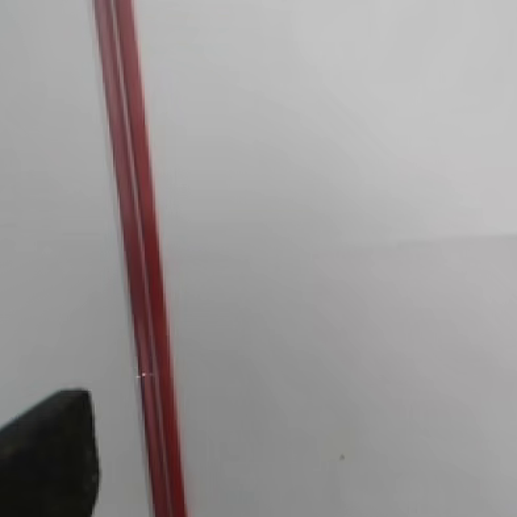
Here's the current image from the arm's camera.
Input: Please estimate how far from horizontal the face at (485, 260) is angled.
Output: 0 degrees.
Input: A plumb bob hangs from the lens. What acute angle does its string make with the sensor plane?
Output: 80 degrees.
